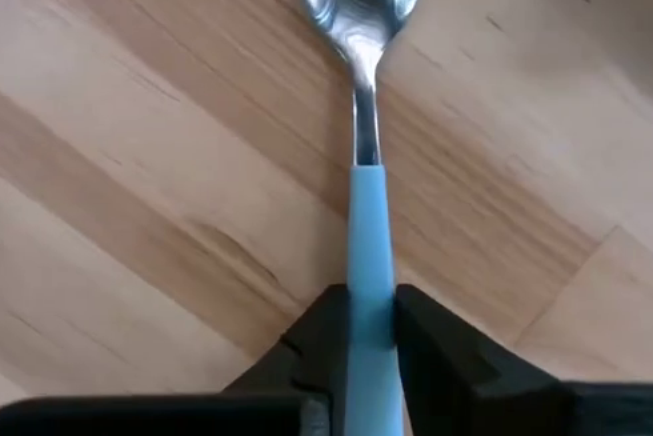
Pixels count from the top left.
**Question:** To point directly at the blue-handled spoon at <364, 150>, which way does the arm need to shift in the wrist camera view, upward or downward?
**Answer:** up

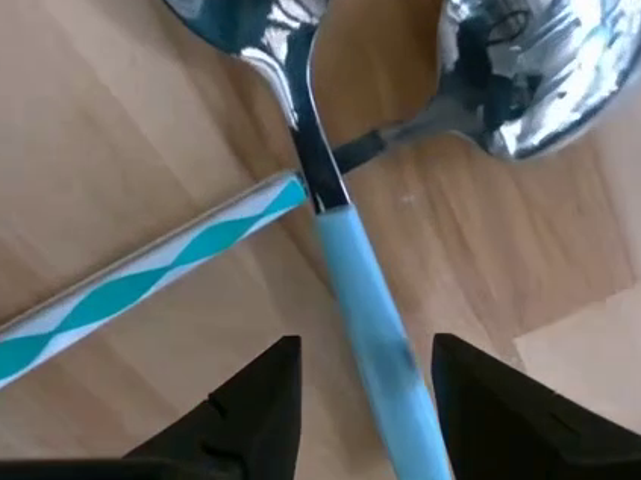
**Question:** To point directly at the blue-handled spoon at <352, 302>, which way does the arm need to shift in the wrist camera view, upward or downward?
**Answer:** up

